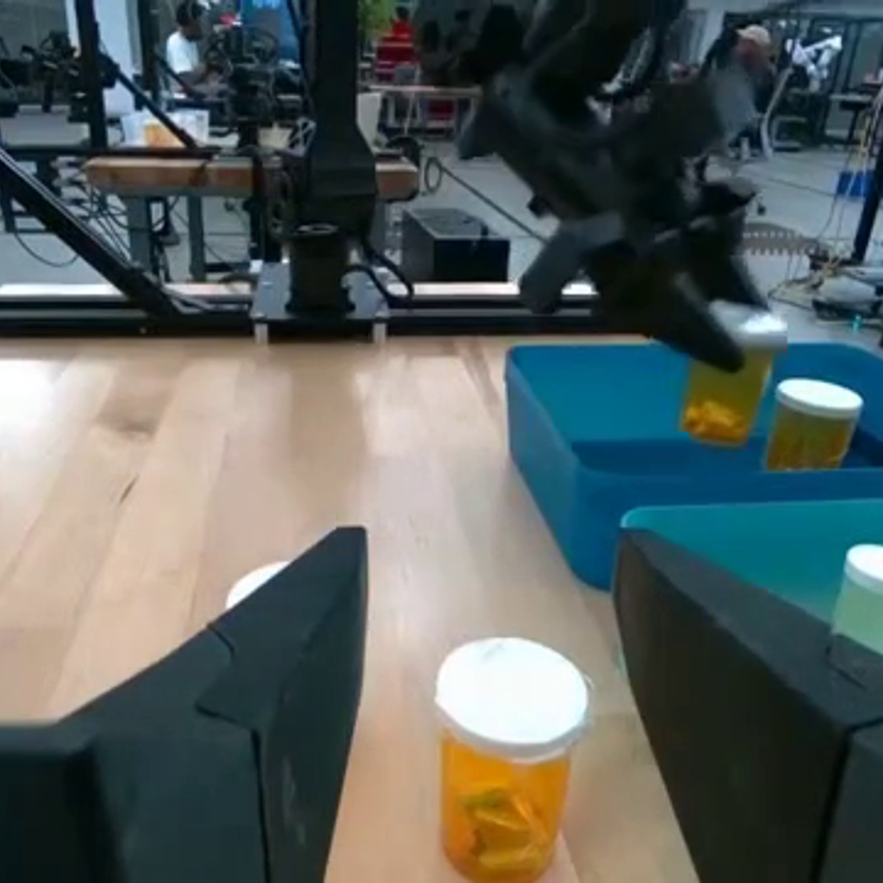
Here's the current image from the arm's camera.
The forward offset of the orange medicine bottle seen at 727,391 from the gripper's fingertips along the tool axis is 31.0 cm.
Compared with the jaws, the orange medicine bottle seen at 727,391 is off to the right.
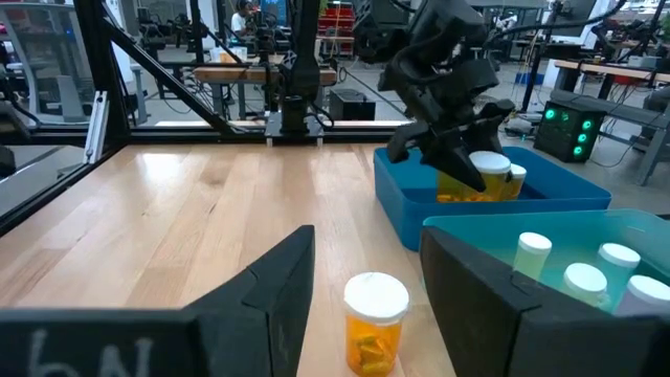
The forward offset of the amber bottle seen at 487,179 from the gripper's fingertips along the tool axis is 26.9 cm.
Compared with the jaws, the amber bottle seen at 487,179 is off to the right.
